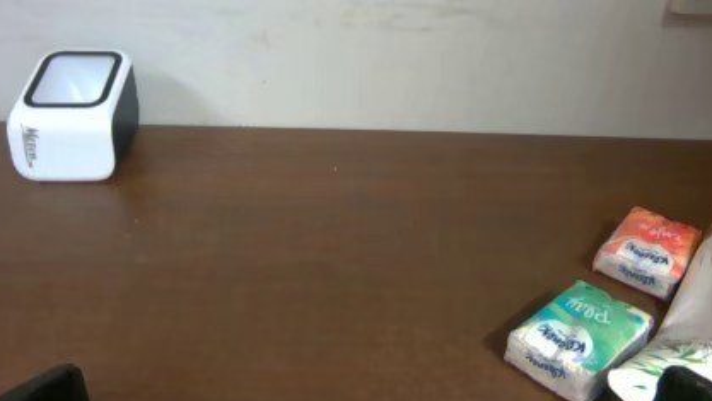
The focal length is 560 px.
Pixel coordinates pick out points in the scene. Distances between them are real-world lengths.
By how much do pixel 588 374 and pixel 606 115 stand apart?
0.411m

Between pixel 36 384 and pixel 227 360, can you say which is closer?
pixel 36 384

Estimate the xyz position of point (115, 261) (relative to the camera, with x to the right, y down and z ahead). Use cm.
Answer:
(-17.5, 4.5, 40.4)

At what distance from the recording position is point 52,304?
36.2cm

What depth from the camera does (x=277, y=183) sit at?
512 mm

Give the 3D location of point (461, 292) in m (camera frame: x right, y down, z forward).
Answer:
(0.073, 0.064, 0.384)

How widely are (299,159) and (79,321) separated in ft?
0.868

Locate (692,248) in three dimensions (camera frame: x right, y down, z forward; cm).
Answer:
(23.7, 3.4, 38.6)

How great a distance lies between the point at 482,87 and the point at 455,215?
19.4 cm

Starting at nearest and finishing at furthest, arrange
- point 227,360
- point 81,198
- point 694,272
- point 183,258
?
point 227,360 < point 694,272 < point 183,258 < point 81,198

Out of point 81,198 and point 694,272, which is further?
point 81,198

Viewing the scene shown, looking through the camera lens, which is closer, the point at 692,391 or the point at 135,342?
the point at 692,391

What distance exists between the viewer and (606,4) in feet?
1.821

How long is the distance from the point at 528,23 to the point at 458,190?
0.201 m

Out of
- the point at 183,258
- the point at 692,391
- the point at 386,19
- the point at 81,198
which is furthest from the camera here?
the point at 386,19

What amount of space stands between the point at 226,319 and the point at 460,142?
343 millimetres

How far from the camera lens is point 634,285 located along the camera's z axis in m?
0.390

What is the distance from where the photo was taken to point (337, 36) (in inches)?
22.57

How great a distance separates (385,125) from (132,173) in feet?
0.884

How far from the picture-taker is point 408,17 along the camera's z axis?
1.850ft

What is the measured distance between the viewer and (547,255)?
0.425m

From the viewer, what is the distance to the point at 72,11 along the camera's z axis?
561mm

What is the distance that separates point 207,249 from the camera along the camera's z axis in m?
0.419
